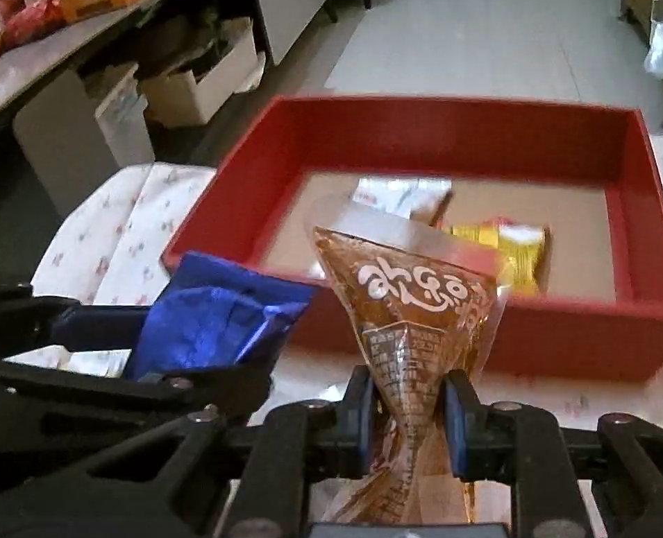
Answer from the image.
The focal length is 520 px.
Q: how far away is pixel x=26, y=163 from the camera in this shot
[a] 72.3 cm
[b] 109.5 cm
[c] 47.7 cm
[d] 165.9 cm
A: c
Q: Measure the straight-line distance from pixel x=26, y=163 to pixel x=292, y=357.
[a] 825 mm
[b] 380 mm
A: b
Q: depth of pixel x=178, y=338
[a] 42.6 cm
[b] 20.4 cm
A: b
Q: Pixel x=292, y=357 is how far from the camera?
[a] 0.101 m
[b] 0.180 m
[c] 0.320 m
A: c
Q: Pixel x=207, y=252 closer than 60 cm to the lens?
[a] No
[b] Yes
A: b
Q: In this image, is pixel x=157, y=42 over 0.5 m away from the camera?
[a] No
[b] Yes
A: b
